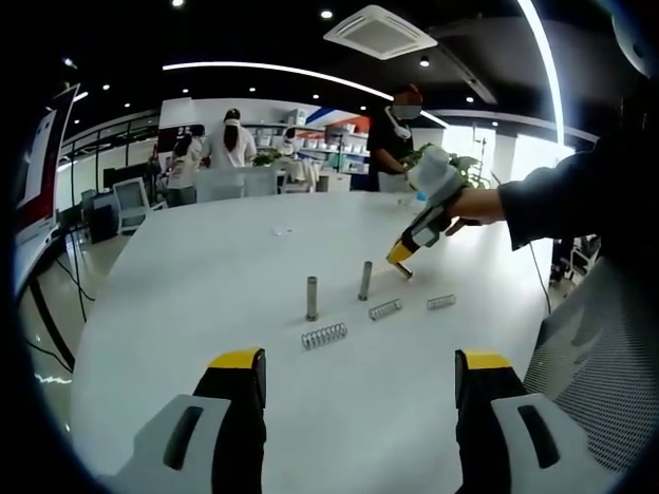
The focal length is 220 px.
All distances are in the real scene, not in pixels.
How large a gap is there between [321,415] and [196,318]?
0.200m

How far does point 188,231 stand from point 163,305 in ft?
1.208

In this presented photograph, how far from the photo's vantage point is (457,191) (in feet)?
0.933

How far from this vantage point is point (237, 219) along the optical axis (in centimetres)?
69.9

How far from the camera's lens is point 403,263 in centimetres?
45.2

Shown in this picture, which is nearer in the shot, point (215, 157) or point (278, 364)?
point (278, 364)

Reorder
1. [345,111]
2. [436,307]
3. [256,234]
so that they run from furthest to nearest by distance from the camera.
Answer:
[345,111]
[256,234]
[436,307]

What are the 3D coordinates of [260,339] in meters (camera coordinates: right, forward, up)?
(-0.081, 0.231, -0.105)

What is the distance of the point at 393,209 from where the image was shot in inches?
38.60

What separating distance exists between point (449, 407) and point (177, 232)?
703 millimetres

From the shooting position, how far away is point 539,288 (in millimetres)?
349

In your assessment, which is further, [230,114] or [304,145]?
[304,145]

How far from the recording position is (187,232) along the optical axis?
1.771ft

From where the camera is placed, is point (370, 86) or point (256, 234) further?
point (370, 86)

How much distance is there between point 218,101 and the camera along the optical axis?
3.110m

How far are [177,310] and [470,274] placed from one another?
54.5 centimetres

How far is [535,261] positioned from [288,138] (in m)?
3.433

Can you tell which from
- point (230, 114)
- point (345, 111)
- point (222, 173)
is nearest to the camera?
point (222, 173)

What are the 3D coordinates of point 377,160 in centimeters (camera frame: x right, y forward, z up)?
(32.9, 146.1, 61.1)

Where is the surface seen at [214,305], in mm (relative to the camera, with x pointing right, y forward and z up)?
(-164, 277, -80)

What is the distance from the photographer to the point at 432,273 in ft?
1.350

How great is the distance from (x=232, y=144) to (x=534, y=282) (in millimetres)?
2255

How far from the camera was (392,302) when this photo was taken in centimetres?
30.4
